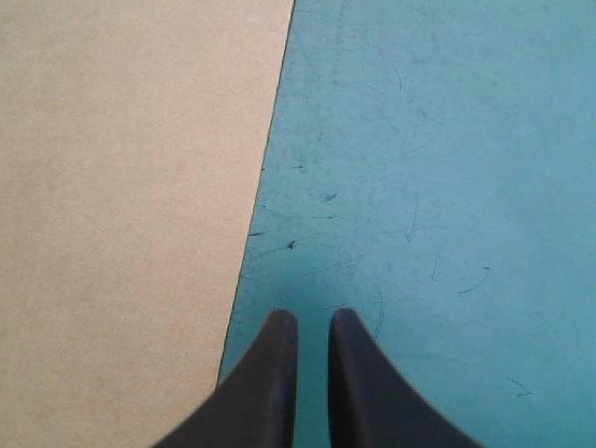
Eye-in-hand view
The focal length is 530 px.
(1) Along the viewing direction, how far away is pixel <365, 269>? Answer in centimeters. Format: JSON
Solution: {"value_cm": 27.4}
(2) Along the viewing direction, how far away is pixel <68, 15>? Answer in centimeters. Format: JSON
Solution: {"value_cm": 28.8}
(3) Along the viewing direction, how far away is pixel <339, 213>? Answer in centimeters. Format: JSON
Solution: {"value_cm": 27.7}
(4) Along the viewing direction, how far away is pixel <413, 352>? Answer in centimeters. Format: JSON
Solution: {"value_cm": 27.1}
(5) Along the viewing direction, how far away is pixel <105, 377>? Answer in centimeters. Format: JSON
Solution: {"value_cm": 26.8}
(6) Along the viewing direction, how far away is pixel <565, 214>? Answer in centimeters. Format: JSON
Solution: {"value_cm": 27.8}
